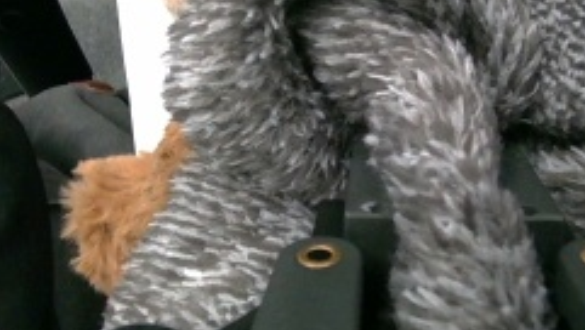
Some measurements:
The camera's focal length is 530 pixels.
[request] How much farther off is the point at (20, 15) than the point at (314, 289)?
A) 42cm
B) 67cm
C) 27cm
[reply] A)
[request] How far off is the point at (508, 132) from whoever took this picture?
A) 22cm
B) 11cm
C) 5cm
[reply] B)
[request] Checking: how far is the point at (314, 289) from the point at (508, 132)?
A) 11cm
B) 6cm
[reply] B)
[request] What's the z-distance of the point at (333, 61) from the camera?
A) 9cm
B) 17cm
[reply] A)
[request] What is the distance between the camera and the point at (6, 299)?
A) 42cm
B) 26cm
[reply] B)
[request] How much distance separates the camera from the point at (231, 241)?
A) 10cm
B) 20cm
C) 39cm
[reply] A)
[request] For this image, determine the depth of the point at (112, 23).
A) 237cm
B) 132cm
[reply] B)
